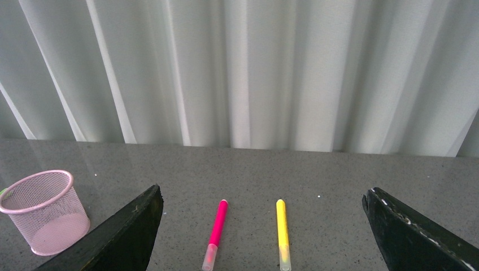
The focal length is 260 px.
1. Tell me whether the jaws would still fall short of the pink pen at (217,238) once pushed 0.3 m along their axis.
no
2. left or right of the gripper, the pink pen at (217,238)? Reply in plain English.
Confirmed: left.
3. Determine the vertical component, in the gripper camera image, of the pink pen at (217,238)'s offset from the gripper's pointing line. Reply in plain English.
Should be 0.265 m down.
